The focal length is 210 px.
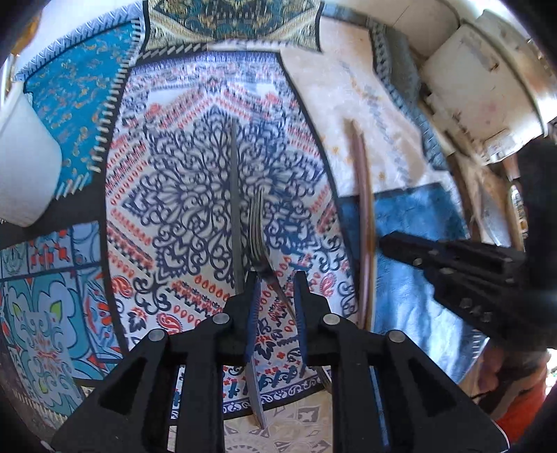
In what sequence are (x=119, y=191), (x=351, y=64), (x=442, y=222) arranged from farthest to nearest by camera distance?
(x=351, y=64) → (x=442, y=222) → (x=119, y=191)

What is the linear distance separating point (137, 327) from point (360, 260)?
16.5 centimetres

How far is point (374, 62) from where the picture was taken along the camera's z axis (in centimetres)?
24.1

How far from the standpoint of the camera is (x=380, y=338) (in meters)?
0.065

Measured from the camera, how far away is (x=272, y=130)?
0.161 meters

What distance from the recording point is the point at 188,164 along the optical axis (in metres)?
0.137

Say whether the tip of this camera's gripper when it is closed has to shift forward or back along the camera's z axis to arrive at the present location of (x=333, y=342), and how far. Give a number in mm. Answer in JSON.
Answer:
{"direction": "back", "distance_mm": 64}

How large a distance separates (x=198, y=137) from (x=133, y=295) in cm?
12.0

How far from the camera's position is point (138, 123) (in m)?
0.132

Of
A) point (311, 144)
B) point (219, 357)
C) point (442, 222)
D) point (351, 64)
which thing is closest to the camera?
point (219, 357)

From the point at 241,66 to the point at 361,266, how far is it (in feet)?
0.722

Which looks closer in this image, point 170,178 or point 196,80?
point 170,178

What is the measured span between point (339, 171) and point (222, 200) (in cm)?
9.6

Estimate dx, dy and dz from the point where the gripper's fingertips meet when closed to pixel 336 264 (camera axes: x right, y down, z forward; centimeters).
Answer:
(4.1, -0.6, 1.8)

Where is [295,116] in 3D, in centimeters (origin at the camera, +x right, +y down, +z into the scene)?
(1.4, -9.4, 17.1)

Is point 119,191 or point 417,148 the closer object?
point 119,191

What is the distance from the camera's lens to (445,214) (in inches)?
7.65

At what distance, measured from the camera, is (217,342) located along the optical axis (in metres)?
0.068

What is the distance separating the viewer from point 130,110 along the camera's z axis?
0.133 metres

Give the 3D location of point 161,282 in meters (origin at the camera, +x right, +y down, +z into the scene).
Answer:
(-0.072, 0.035, 0.114)

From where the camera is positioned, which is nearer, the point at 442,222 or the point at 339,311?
the point at 339,311

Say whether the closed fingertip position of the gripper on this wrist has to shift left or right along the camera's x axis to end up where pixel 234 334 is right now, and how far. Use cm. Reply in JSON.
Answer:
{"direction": "left", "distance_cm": 1.7}

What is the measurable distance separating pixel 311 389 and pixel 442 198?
235mm

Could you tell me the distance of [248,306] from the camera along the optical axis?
0.298ft

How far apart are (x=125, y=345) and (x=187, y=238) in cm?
8.7

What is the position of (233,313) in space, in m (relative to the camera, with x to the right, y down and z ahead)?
(-0.020, 0.038, 0.085)

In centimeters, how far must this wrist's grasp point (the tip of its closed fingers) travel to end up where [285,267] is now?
1.1
